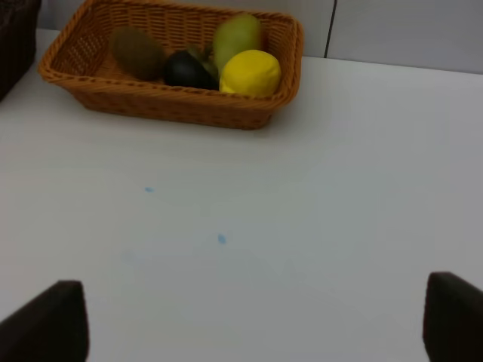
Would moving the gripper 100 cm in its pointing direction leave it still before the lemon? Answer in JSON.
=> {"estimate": false}
